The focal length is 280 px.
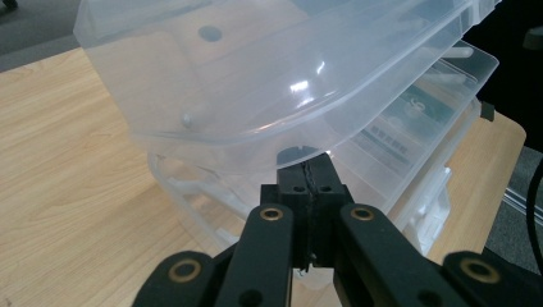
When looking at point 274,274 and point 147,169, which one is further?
point 147,169

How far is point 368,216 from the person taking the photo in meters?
0.074

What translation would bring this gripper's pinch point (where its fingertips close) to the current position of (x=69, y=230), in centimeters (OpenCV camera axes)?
(-20.7, 6.8, 15.6)

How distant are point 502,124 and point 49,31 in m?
1.804

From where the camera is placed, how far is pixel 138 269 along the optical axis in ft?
0.843

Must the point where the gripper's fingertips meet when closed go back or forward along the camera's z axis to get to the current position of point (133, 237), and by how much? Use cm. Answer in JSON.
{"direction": "forward", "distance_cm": 16.0}

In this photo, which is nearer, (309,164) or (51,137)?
(309,164)

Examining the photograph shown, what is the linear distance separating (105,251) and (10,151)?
0.174 metres

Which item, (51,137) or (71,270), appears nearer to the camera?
(71,270)

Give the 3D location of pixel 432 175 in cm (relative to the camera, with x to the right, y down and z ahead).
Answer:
(14.3, 2.0, 24.6)

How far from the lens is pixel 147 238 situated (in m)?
0.274

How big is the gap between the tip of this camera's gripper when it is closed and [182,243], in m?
0.207

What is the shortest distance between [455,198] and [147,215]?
36.9 cm

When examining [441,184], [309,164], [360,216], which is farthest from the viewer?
[441,184]

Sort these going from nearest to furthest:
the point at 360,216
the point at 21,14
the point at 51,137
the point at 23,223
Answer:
the point at 360,216 → the point at 23,223 → the point at 51,137 → the point at 21,14

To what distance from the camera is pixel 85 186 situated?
298mm

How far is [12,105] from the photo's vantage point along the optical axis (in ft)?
1.144

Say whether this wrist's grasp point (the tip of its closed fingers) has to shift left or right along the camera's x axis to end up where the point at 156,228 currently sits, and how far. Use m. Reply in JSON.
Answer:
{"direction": "left", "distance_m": 0.126}

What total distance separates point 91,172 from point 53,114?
4.33 inches

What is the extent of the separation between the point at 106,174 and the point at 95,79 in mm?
168

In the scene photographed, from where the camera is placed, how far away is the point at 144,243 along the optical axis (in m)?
0.271

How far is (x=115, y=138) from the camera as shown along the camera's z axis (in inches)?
13.37

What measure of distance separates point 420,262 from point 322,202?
31mm

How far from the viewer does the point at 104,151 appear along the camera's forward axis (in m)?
0.327

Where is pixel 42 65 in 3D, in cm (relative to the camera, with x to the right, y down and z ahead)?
(-33.0, -12.7, 39.7)

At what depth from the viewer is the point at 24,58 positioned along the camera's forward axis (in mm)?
1224

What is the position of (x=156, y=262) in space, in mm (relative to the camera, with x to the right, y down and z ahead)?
(-109, 104, 262)
